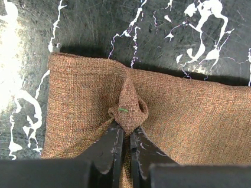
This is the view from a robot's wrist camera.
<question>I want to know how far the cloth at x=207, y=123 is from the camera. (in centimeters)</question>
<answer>Roughly 16.4 cm.</answer>
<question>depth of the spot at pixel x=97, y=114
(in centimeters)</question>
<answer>Roughly 14.2 cm.</answer>
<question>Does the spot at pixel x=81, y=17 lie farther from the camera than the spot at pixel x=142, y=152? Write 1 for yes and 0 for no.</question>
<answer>1</answer>
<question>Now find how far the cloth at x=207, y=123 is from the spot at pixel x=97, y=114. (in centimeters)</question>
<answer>Roughly 8.0 cm.</answer>
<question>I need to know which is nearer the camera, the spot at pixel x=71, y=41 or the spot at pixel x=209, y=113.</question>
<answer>The spot at pixel x=71, y=41.</answer>
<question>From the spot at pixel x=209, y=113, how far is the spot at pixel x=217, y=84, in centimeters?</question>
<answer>Roughly 2.1 cm.</answer>
